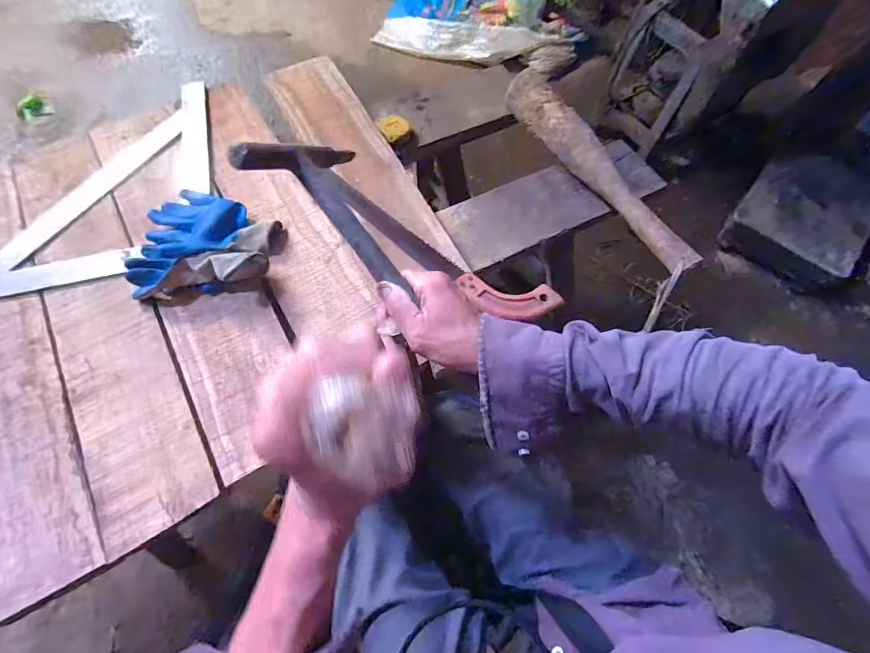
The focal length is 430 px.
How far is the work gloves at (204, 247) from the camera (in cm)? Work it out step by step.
Edge pixels: (124, 260), (269, 260)
Actual size ≈ 20.6 cm
Size in the image = 269 - 124 = 145 px
Depth = focal length × actual size / size in the image = 430 × 20.6 / 145 = 61.1 cm
